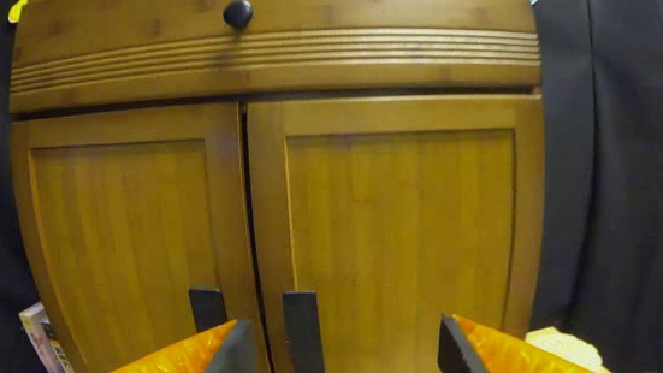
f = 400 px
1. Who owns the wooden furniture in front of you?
I can't tell from the photo.
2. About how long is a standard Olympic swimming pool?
An Olympic swimming pool is 50 metres long.
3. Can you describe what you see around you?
I'm facing a piece of brown wooden furniture with two panelled doors and a grooved strip running across above them. Dark fabric hangs on both sides, and parts of my gripper with orange and black pieces show along the bottom. There are also a few partly visible items near the edges, including something pale at the lower right.
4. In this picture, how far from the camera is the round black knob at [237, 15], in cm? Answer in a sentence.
The round black knob at [237, 15] sits 27.3 centimeters from the camera.
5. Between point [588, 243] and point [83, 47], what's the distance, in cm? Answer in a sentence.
As the crow flies, point [588, 243] to point [83, 47] is 133.0 centimeters.
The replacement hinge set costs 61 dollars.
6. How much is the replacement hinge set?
61 dollars.
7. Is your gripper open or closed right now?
My gripper looks open, with its two fingers apart.
